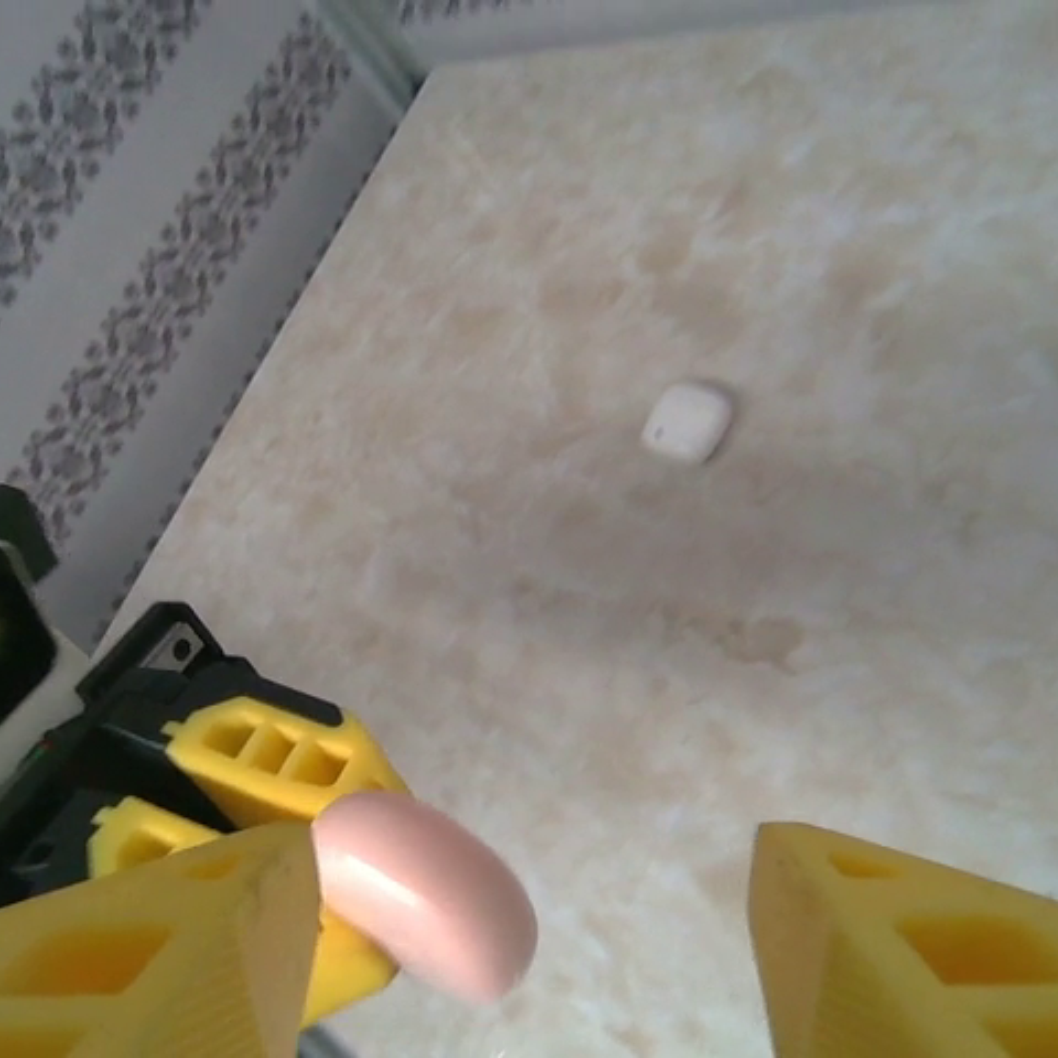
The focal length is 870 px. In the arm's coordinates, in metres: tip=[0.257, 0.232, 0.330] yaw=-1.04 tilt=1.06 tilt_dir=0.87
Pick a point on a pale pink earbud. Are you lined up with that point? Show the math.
Pale pink earbud: pixel (408, 876)
Going straight down, the gripper lands at: (942, 979)
Offset right in the image: about -0.050 m
Offset up in the image: about 0.007 m
Image right, in the arm's axes = (cos(yaw), sin(yaw)) = (cos(-1.04), sin(-1.04)) = (0.506, -0.862)
Image up, in the arm's axes = (-sin(yaw), cos(yaw)) = (0.862, 0.506)
Move = offset right * image right + offset up * image up = -0.050 * (0.506, -0.862) + 0.007 * (0.862, 0.506) = (-0.019, 0.047) m
New position = tip + move = (0.257, 0.232) + (-0.019, 0.047) = (0.238, 0.279) m
Distance to move = sqrt((-0.019)^2 + 0.047^2) = 0.051 m
Lined up (within 0.02 m)? 0.051 >= 0.02, so no
